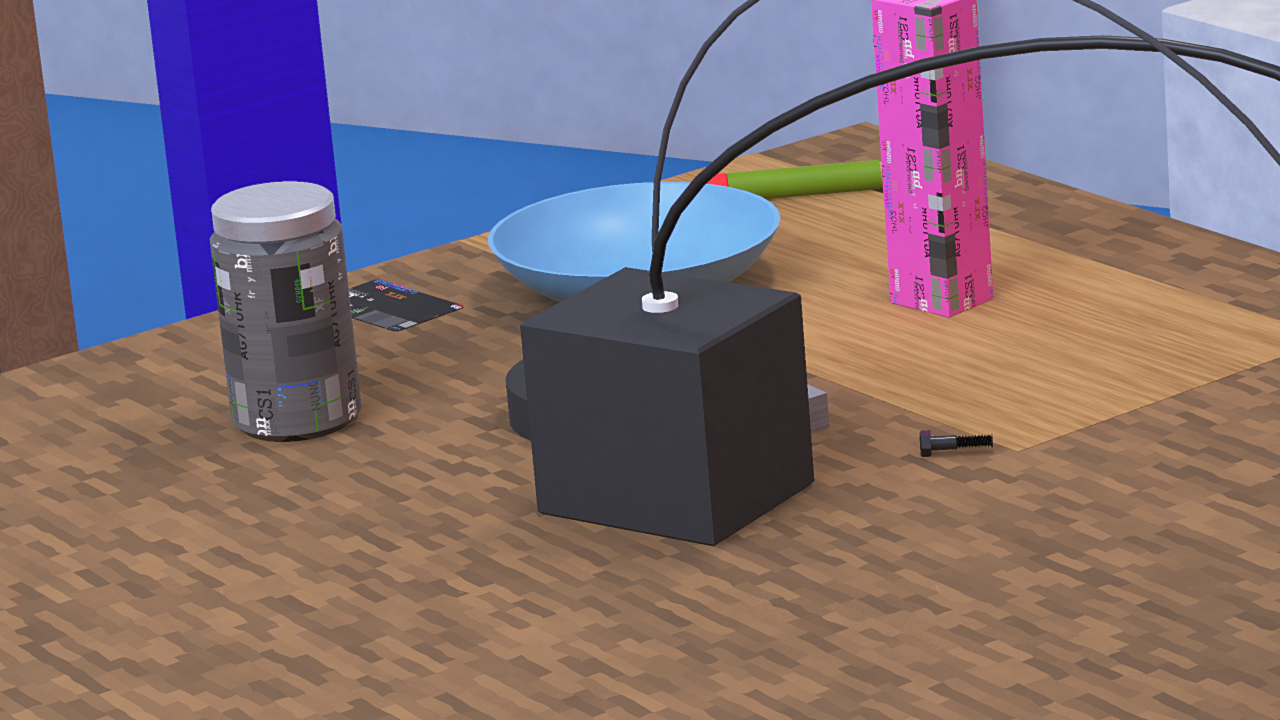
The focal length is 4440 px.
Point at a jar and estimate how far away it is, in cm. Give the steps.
Position in the image: (284, 311)
Opposite edges: (270, 183), (298, 440)
Size in the image = √((298 - 270)² + (440 - 183)²) = 259 px
Actual size ≈ 14.4 cm
Distance from the camera = focal length · actual size / size in the image = 4440 · 14.4 / 259 = 246.9 cm
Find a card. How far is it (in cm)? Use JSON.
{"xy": [395, 305], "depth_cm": 268.5}
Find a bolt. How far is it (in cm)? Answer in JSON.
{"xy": [950, 442], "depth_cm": 237.9}
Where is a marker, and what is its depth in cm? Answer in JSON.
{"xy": [806, 179], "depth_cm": 281.3}
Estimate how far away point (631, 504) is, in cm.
230.8
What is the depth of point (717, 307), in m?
2.308
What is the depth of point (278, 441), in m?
2.483
